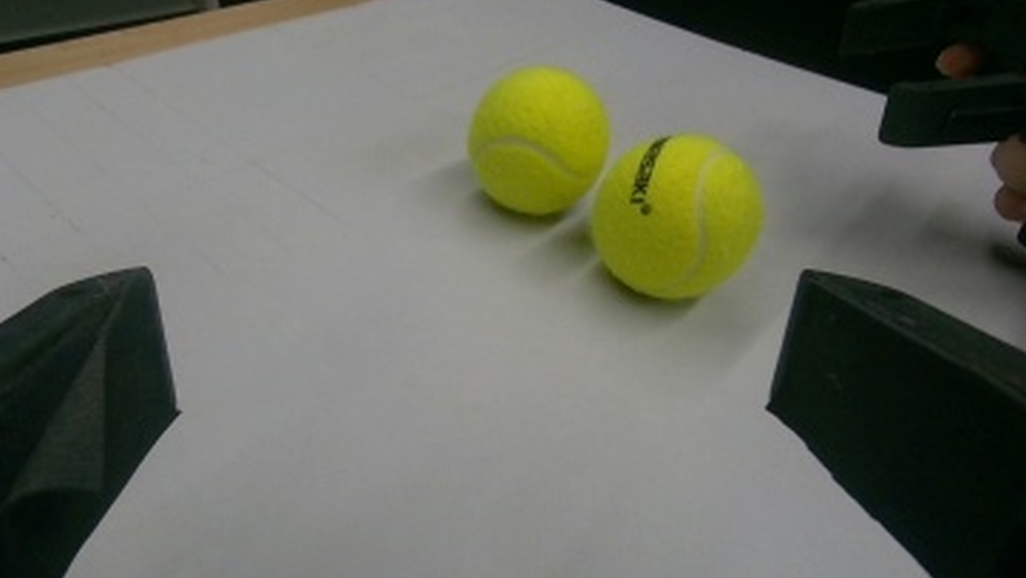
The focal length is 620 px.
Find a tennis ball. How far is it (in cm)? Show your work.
Position in the image: (539, 123)
Edges: (538, 69), (538, 213)
Apparent size = 213 - 69 = 144 px
Physical size ~ 6.2 cm
Distance from the camera = focal length * physical size / apparent size = 620 * 6.2 / 144 = 26.7 cm
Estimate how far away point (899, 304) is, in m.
0.077
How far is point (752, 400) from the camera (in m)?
0.229
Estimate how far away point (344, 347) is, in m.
0.230
